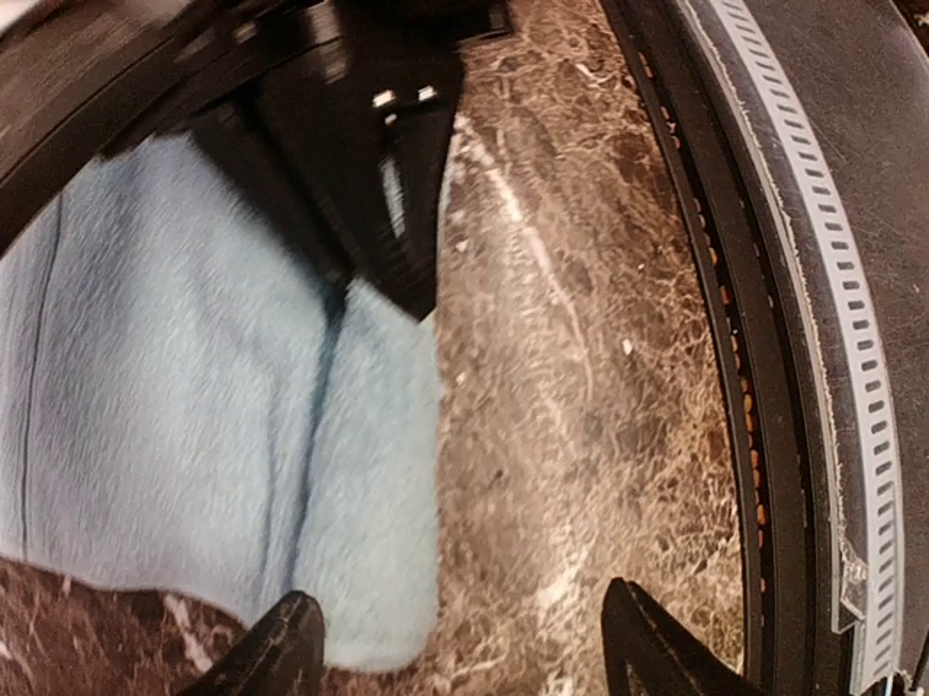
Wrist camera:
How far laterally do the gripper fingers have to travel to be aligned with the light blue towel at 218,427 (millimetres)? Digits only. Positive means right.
-71

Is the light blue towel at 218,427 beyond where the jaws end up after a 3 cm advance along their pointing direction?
Yes.

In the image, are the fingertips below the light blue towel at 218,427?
Yes.

